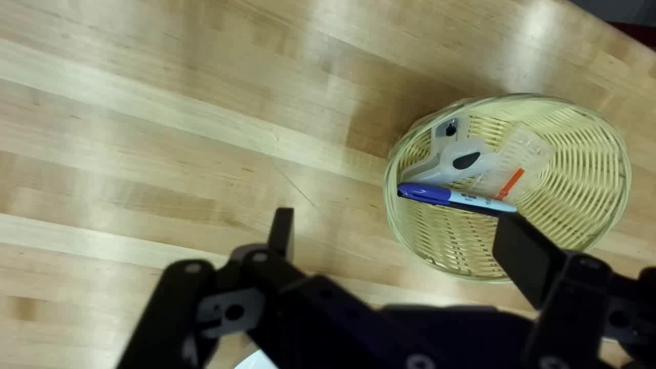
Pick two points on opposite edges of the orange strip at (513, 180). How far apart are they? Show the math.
Actual span ~ 3.6 cm
Edges: (498, 199), (523, 169)
Span in the image = sqrt((523 - 498)**2 + (199 - 169)**2) = 39 px
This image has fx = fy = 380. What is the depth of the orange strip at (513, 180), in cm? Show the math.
Depth = focal length * actual span / span in the image = 380 * 3.6 / 39 = 35.1 cm
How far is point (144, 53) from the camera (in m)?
0.263
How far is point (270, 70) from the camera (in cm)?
28.7
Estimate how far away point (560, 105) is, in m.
0.285
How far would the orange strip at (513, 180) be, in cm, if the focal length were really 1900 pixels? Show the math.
Depth = focal length * actual span / span in the image = 1900 * 3.6 / 39 = 175.4 cm
